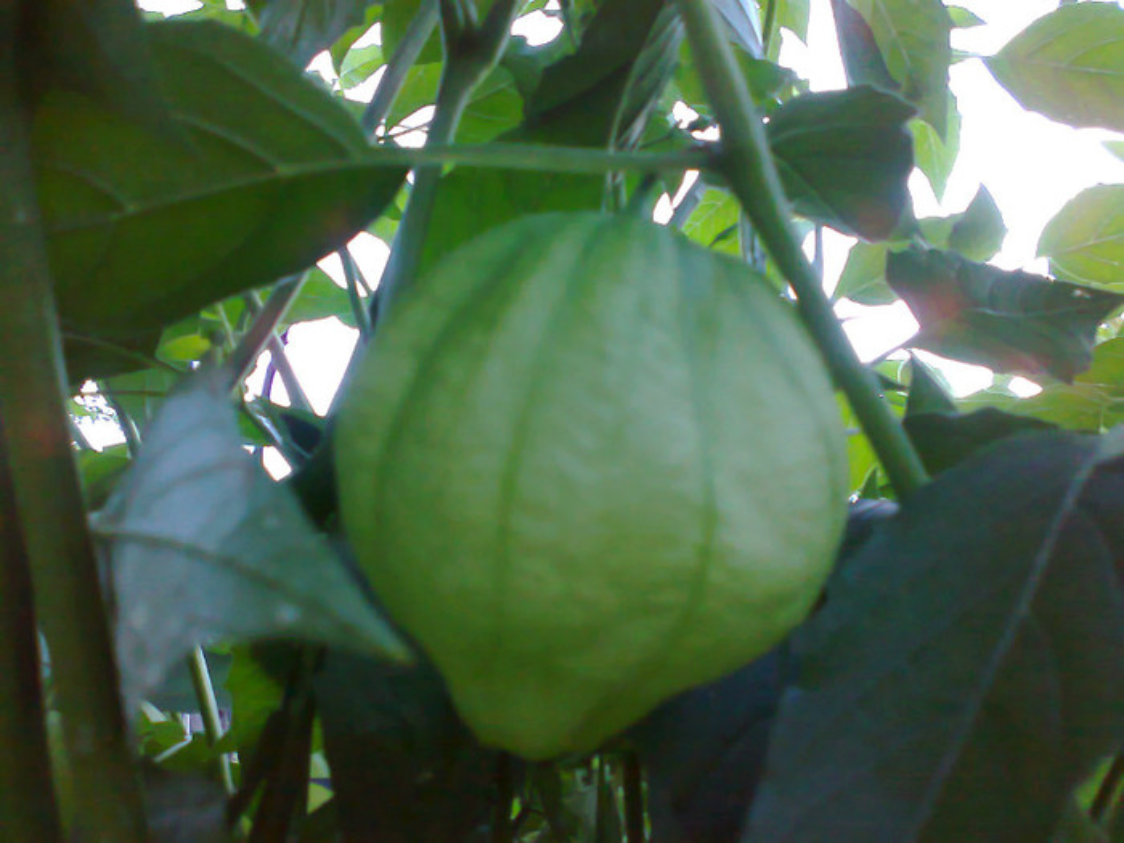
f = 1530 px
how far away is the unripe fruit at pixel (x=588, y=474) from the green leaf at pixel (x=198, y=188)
The distance is about 4.5 cm.
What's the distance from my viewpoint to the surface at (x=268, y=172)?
The depth is 13.4 cm.
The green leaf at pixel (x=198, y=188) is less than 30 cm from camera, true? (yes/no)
yes
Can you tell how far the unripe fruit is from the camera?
It's 11.3 cm away.
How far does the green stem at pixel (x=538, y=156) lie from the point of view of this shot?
The camera is 13.5 cm from the green stem at pixel (x=538, y=156).
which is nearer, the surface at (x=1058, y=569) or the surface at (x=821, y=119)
The surface at (x=1058, y=569), it seems.
